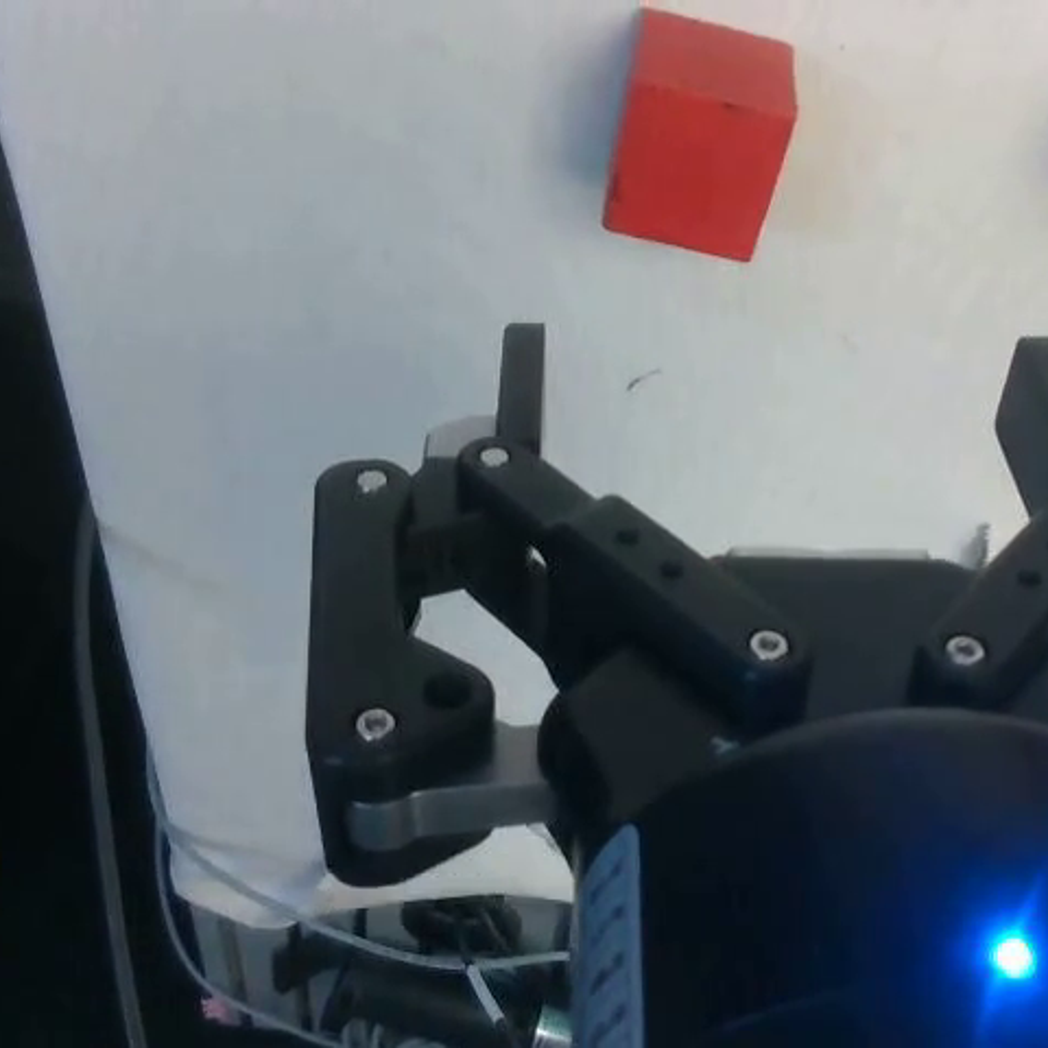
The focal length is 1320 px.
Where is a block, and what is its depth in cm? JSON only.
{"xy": [712, 99], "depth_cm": 38.0}
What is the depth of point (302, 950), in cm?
80.7
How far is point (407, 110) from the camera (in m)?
0.444
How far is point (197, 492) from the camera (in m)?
0.568
